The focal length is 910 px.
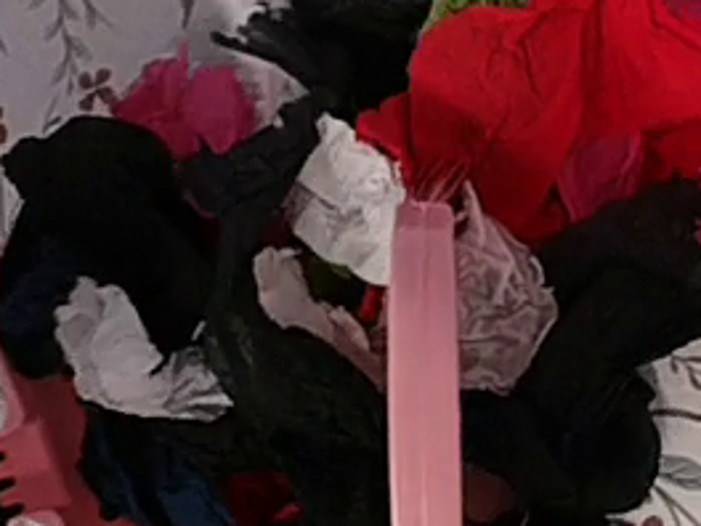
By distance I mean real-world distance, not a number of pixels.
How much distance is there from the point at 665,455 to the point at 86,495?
16.1 centimetres

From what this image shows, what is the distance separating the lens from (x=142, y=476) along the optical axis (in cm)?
23.2

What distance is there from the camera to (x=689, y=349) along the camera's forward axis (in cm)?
22.5

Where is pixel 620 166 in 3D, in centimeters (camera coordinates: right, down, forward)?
(6.1, -2.3, 20.1)

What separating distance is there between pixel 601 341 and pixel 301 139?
0.261 ft

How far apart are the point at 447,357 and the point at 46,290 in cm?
13.0

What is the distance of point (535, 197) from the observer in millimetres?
201

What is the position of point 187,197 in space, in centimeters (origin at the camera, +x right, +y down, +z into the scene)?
(-3.8, -1.6, 21.1)

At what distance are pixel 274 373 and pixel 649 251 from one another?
8.5cm

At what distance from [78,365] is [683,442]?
157 mm

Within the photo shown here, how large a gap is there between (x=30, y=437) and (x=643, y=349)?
164 millimetres

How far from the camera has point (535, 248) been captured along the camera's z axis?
20.1 centimetres

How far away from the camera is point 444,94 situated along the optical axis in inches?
7.67

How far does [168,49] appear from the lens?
10.73 inches

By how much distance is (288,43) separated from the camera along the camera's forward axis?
0.784 ft

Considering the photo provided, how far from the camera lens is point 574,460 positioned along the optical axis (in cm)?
20.6

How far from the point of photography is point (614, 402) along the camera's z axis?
207mm

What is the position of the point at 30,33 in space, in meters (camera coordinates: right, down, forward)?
(-0.108, -0.079, 0.289)
